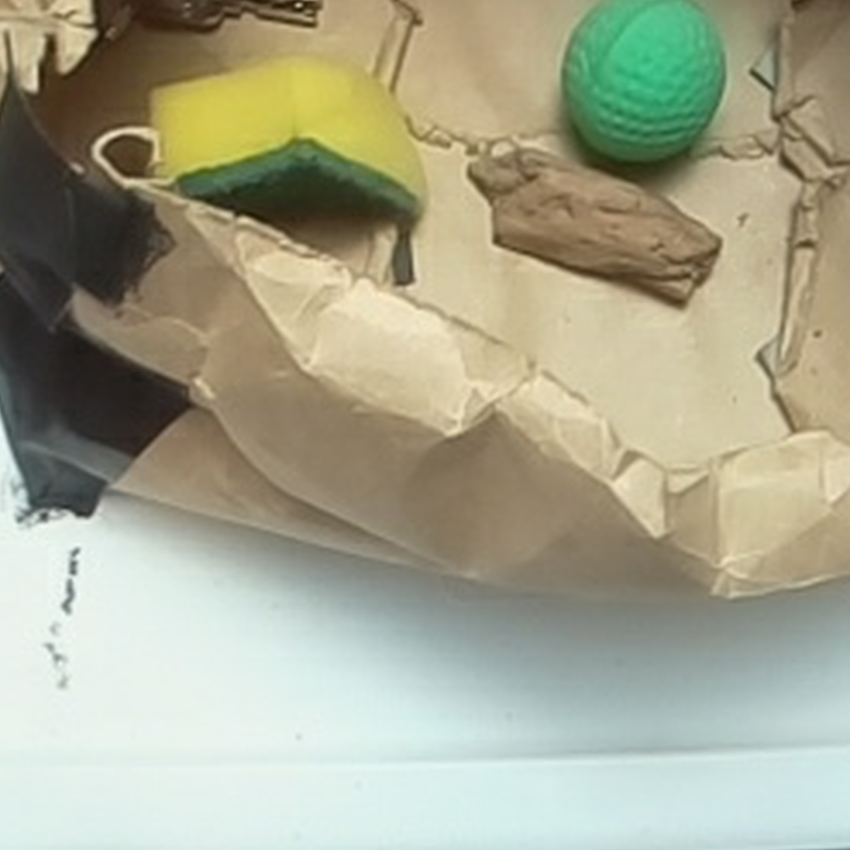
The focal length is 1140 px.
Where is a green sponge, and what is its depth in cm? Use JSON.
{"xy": [294, 132], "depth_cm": 26.1}
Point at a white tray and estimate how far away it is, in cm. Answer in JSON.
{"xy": [497, 720], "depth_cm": 29.0}
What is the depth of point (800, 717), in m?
0.288
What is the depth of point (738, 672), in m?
0.289
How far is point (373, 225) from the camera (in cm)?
29.2
